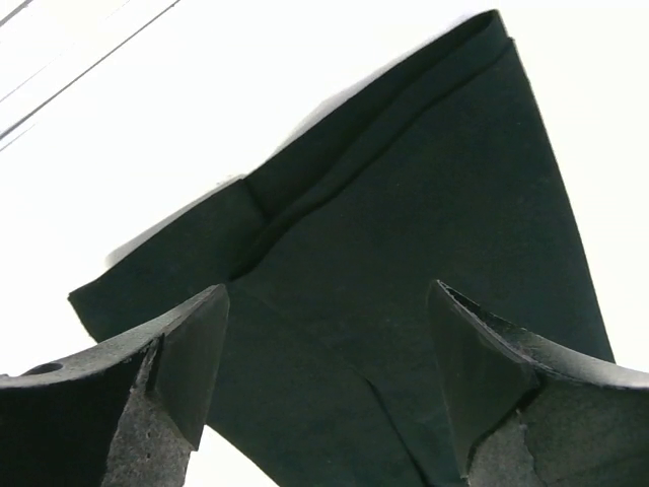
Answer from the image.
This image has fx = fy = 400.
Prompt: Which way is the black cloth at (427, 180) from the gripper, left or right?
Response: right

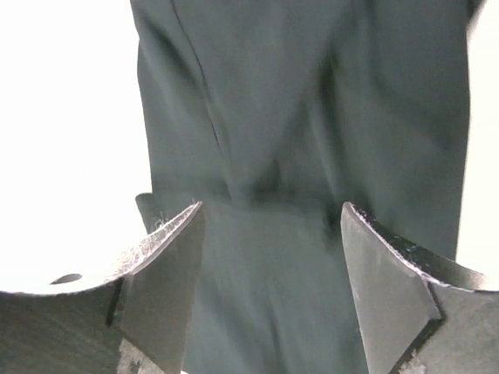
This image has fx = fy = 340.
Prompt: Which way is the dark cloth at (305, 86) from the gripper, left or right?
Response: right

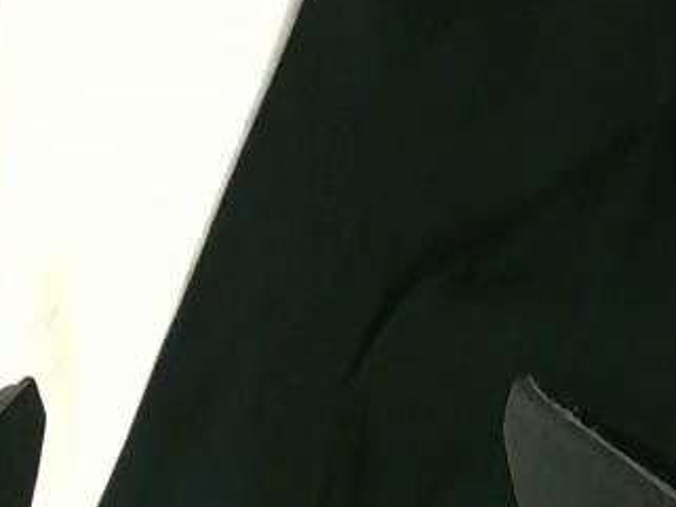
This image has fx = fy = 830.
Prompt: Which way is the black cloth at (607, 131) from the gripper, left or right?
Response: right

